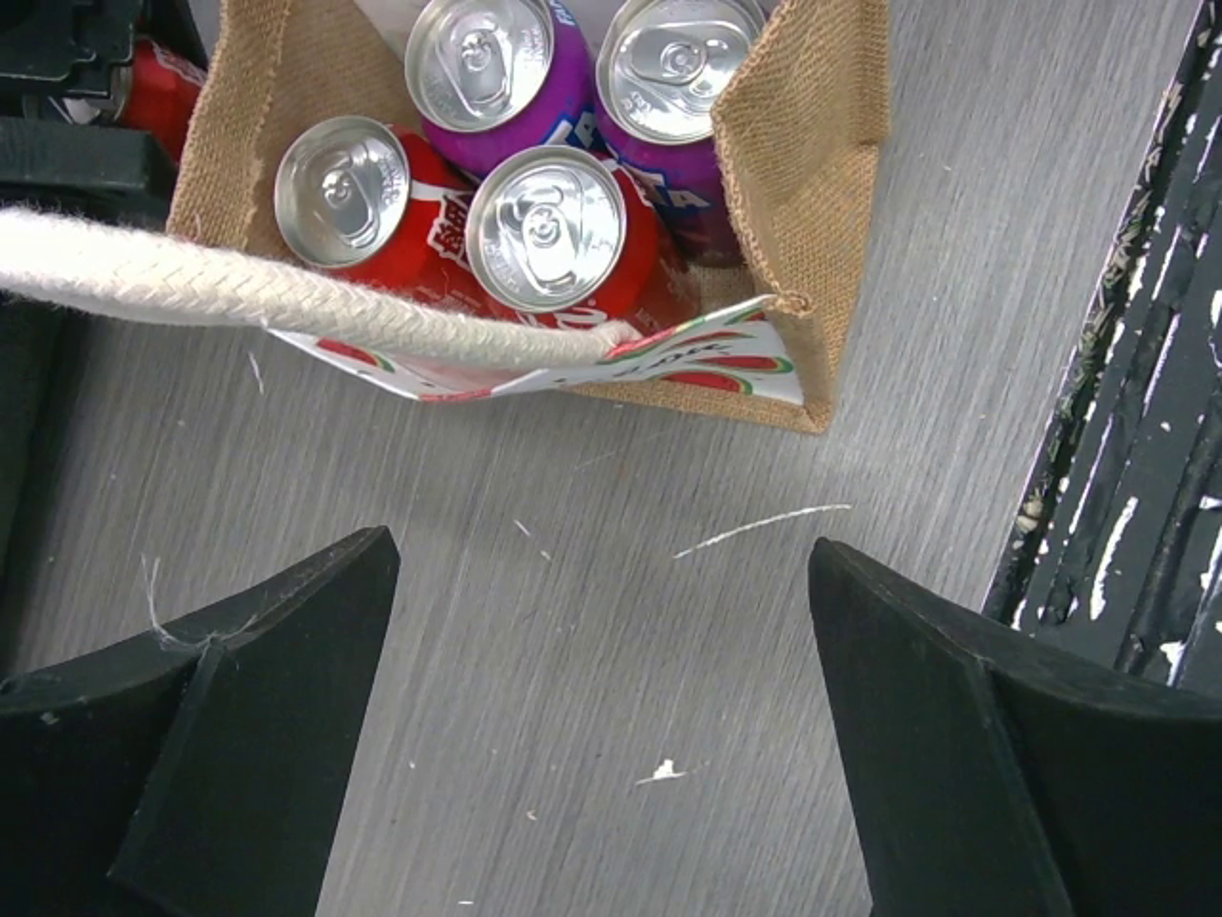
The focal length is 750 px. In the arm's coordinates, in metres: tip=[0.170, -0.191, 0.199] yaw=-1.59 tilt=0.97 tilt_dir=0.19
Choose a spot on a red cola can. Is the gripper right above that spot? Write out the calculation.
Red cola can: pixel (569, 247)
Going straight down, the gripper lands at: (728, 522)
Offset right in the picture ≈ -0.034 m
Offset up in the picture ≈ 0.087 m
Picture right, in the arm's axes = (cos(yaw), sin(yaw)) = (cos(-1.59), sin(-1.59)) = (-0.019, -1.000)
Picture up, in the arm's axes = (-sin(yaw), cos(yaw)) = (1.000, -0.019)
Move = offset right × picture right + offset up × picture up = -0.034 × (-0.019, -1.000) + 0.087 × (1.000, -0.019) = (0.088, 0.032) m
Goal = tip + move = (0.170, -0.191) + (0.088, 0.032) = (0.258, -0.159) m
Length of the move = √(0.088² + 0.032²) = 0.094 m
Lined up (within 0.02 m)? 0.094 ≥ 0.02, so no
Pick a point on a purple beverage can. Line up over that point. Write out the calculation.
Purple beverage can: pixel (499, 71)
Going straight down, the gripper lands at: (728, 522)
Offset right in the picture ≈ -0.059 m
Offset up in the picture ≈ 0.149 m
Picture right, in the arm's axes = (cos(yaw), sin(yaw)) = (cos(-1.59), sin(-1.59)) = (-0.019, -1.000)
Picture up, in the arm's axes = (-sin(yaw), cos(yaw)) = (1.000, -0.019)
Move = offset right × picture right + offset up × picture up = -0.059 × (-0.019, -1.000) + 0.149 × (1.000, -0.019) = (0.150, 0.056) m
Goal = tip + move = (0.170, -0.191) + (0.150, 0.056) = (0.320, -0.135) m
Length of the move = √(0.150² + 0.056²) = 0.160 m
Lined up before the move (within 0.02 m)? 0.160 ≥ 0.02, so no
